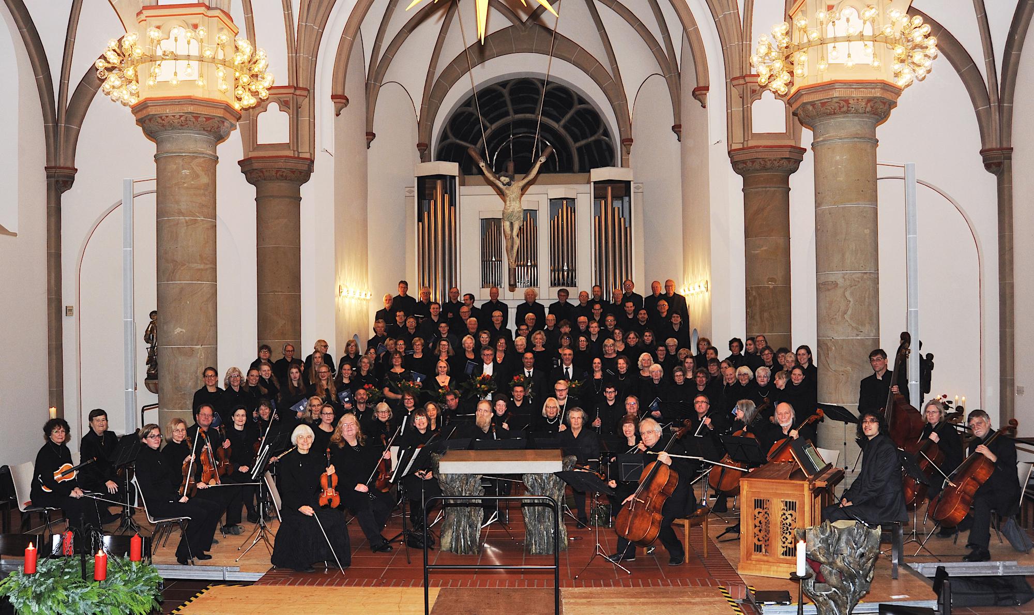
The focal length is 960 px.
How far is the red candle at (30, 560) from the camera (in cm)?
427.7
